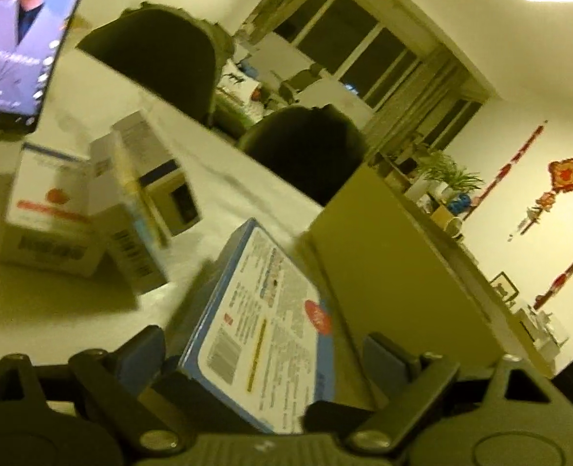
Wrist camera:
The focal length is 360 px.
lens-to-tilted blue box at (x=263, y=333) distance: 0.20m.
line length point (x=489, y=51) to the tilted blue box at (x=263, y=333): 4.44m.
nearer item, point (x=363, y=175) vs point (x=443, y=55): Point (x=363, y=175).
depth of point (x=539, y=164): 2.77m.
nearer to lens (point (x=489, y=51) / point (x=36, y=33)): Point (x=36, y=33).
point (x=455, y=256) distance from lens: 0.53m.
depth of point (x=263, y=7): 4.04m.
